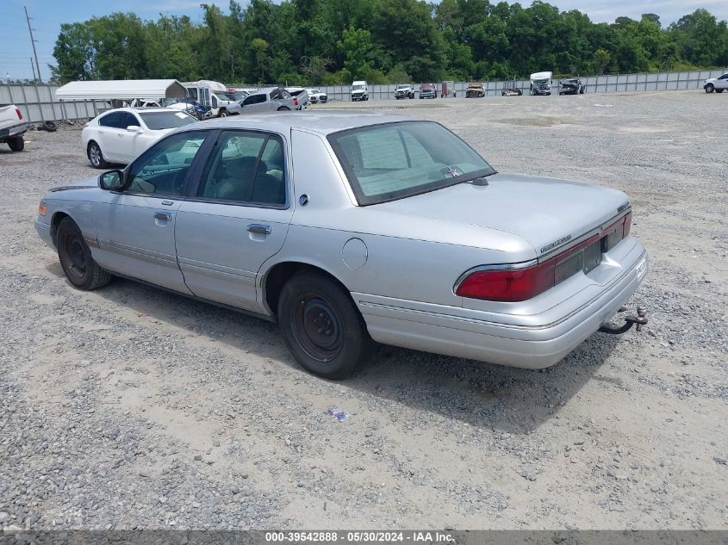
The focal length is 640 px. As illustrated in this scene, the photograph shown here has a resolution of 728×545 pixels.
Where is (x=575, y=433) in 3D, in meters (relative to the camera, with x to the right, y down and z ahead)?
(1.16, 0.88, 3.49)

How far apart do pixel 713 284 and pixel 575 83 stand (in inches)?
2314

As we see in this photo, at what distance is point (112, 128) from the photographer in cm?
1521

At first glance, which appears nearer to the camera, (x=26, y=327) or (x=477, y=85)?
(x=26, y=327)

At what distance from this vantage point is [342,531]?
9.35 feet

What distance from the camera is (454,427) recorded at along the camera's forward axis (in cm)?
360

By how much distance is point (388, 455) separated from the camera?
337 centimetres

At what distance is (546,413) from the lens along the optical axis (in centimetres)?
370

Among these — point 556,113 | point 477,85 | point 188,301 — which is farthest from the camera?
point 477,85

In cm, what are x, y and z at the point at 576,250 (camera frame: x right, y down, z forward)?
(121, -12, 360)

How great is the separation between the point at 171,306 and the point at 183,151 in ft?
4.75

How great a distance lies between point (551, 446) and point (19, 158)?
19.6 meters

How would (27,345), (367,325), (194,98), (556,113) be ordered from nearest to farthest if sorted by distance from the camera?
(367,325)
(27,345)
(556,113)
(194,98)

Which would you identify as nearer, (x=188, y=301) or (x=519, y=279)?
(x=519, y=279)

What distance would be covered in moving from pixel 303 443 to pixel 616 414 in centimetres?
180

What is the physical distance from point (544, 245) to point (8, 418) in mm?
3314

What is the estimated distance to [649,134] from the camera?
1973 cm

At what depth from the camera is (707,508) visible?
288cm

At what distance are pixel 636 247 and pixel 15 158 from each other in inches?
759

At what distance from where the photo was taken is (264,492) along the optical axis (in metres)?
3.12

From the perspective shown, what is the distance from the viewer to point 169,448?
11.5 ft

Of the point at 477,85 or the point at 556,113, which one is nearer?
the point at 556,113

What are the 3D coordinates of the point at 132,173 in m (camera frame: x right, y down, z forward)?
(-1.93, -0.82, 5.29)
